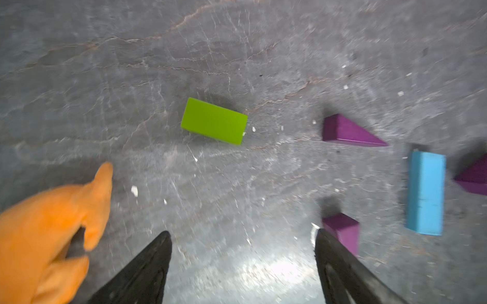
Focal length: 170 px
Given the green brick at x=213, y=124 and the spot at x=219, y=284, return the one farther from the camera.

The spot at x=219, y=284.

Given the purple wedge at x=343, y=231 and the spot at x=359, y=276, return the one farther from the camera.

The purple wedge at x=343, y=231.

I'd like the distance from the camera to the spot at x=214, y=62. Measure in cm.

I'd say 19.2 centimeters.

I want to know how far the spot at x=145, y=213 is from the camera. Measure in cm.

Around 18.5 centimeters.

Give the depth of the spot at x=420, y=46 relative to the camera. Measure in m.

Looks like 0.214 meters.

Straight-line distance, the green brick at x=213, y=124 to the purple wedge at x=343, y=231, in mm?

158 millimeters or so.

